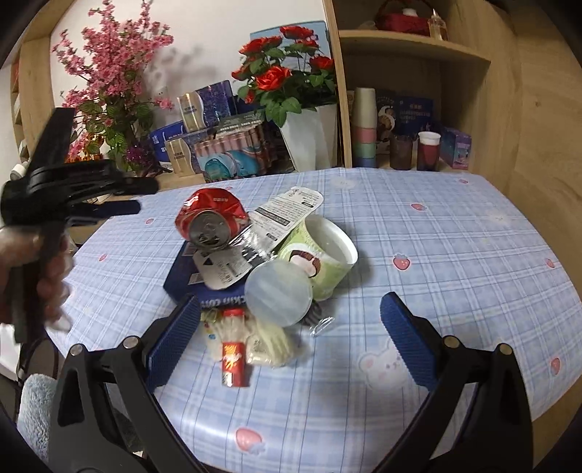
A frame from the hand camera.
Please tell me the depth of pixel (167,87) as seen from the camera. 30.7 inches
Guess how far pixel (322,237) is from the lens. 9.8 inches
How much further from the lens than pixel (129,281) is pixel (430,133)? 6.7 inches
